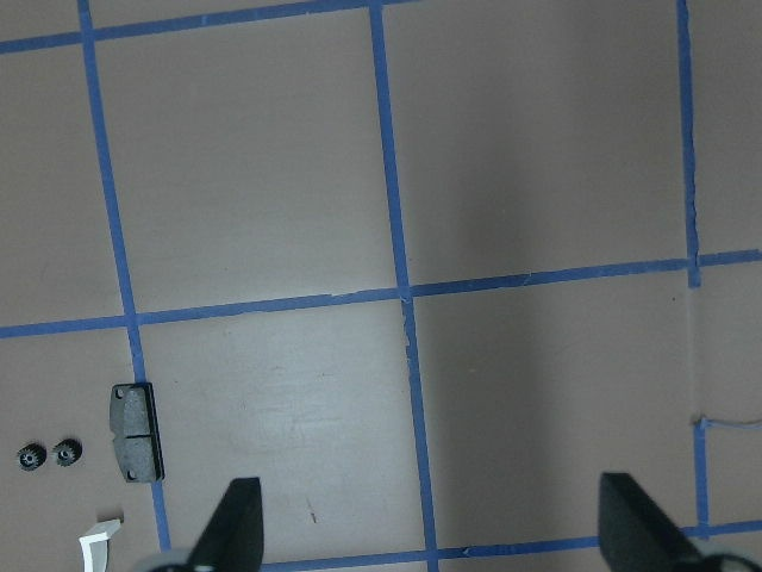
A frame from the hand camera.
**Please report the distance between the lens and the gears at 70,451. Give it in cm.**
48.7 cm

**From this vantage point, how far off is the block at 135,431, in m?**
0.481 m

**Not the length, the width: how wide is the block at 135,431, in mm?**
42 mm

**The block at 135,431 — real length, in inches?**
3.5 in

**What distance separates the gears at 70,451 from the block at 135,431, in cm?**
6.3 cm

